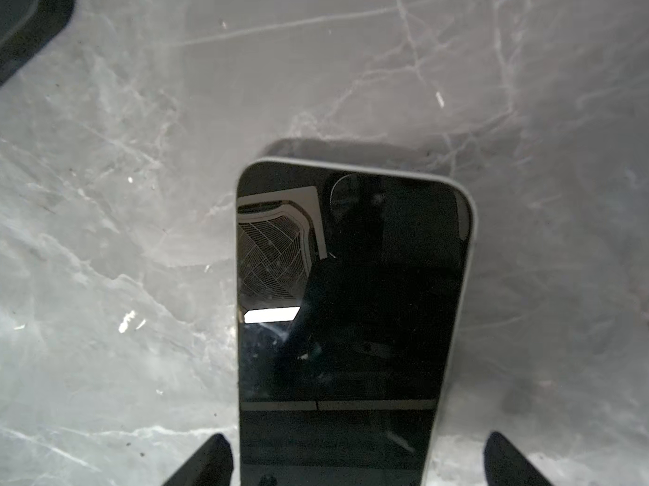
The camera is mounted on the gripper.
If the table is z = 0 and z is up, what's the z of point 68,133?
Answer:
0.0 cm
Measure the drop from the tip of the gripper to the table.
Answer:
2.2 cm
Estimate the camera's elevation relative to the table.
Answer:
9.8 cm
